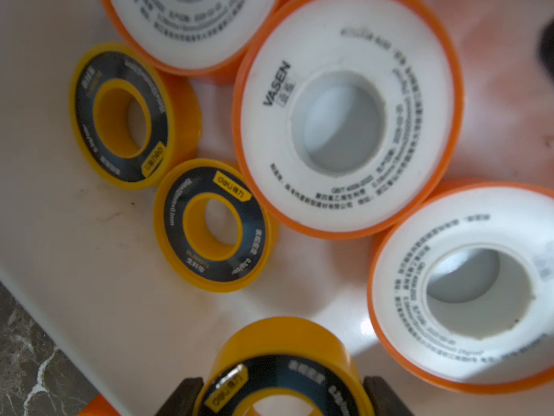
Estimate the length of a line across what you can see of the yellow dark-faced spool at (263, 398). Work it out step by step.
True span ≈ 4.8 cm
Edge pixels: (197, 398), (368, 398)
Span in pixels = 368 - 197 = 171 px
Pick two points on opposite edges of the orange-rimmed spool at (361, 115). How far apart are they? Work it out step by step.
True span ≈ 7.2 cm
Edge pixels: (232, 115), (462, 115)
Span in pixels = 462 - 232 = 230 px
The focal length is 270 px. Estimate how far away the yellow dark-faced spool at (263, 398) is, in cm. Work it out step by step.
Depth = focal length * true span / span in pixels = 270 * 4.8 / 171 = 7.6 cm
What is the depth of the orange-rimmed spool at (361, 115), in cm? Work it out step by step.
Depth = focal length * true span / span in pixels = 270 * 7.2 / 230 = 8.5 cm
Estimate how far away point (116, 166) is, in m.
0.123
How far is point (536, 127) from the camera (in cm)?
9.5
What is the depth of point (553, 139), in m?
0.095
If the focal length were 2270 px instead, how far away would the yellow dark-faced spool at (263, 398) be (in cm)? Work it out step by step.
Depth = focal length * true span / span in pixels = 2270 * 4.8 / 171 = 63.7 cm
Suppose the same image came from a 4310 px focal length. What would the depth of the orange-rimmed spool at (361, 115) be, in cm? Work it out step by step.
Depth = focal length * true span / span in pixels = 4310 * 7.2 / 230 = 134.9 cm
